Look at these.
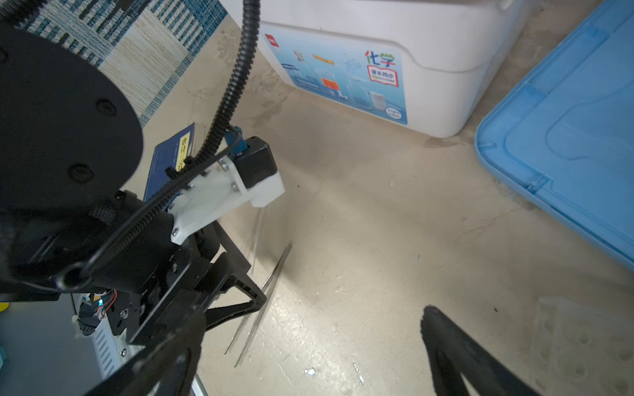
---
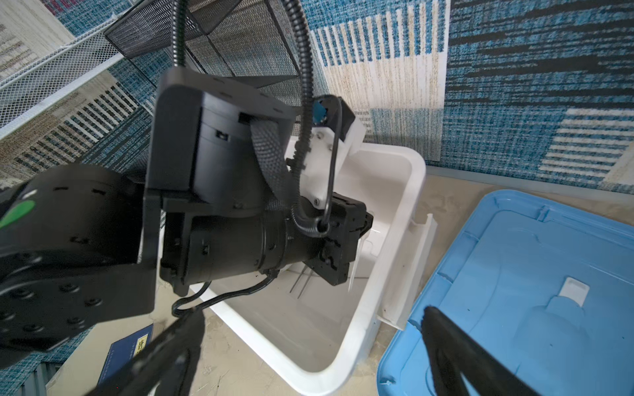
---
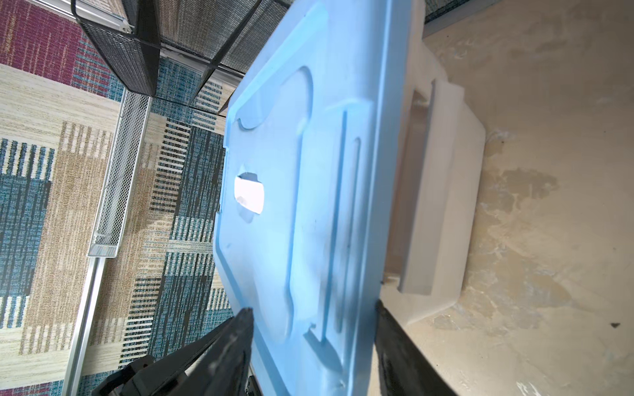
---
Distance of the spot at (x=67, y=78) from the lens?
514 mm
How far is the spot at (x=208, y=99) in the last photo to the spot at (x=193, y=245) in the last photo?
420 mm
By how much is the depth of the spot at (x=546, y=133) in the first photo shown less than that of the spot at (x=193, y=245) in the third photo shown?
489 mm
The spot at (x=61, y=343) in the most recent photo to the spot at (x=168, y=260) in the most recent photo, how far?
282 mm
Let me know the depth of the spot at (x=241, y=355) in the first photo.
257 mm
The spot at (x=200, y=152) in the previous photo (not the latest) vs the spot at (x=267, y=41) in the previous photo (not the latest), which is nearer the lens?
the spot at (x=200, y=152) in the previous photo (not the latest)
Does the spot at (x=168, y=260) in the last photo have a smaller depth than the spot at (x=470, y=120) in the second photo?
no
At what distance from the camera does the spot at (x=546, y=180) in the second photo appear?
360 mm
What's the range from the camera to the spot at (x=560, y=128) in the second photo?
303 mm
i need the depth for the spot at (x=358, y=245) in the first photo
246 mm
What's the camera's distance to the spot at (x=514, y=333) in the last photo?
188 mm
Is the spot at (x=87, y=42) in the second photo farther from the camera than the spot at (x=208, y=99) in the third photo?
no
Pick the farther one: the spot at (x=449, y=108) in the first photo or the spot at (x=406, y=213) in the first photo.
the spot at (x=406, y=213) in the first photo
